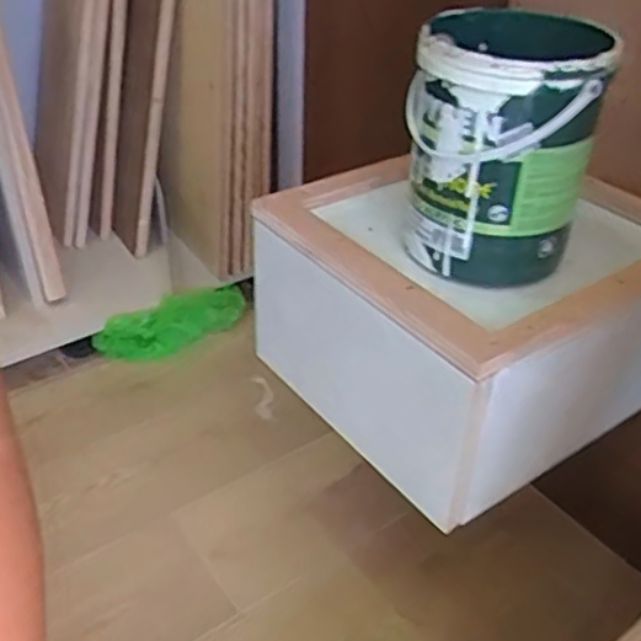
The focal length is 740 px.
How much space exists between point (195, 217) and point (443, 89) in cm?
88.1

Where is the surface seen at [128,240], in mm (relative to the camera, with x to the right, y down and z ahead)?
(-406, -169, 1575)

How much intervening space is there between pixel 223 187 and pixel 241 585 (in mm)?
736

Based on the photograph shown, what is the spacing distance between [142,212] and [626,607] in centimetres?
110.7

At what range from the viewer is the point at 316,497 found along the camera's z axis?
1.144 metres

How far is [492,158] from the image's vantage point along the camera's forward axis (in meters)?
0.683

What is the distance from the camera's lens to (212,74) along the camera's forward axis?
1.325 m

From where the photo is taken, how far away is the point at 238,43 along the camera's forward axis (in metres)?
1.278

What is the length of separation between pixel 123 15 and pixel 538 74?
104.7 cm

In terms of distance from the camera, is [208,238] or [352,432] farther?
[208,238]

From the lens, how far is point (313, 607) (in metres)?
0.995

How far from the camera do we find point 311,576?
102.6 centimetres

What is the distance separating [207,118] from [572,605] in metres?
1.015

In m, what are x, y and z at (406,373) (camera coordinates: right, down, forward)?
(0.077, 0.048, 0.670)

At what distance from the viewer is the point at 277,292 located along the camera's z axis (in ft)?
2.741

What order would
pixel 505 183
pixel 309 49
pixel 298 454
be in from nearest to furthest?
pixel 505 183 → pixel 298 454 → pixel 309 49

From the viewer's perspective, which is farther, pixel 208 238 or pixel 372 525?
pixel 208 238

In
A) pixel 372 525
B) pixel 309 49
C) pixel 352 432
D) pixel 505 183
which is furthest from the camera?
pixel 309 49

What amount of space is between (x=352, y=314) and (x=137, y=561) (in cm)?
57.0

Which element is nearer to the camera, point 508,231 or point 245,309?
point 508,231

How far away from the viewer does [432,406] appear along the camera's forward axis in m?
0.649

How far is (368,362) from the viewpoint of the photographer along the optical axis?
2.326 feet

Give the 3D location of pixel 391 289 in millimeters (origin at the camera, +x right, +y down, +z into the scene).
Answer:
(69, -30, 724)
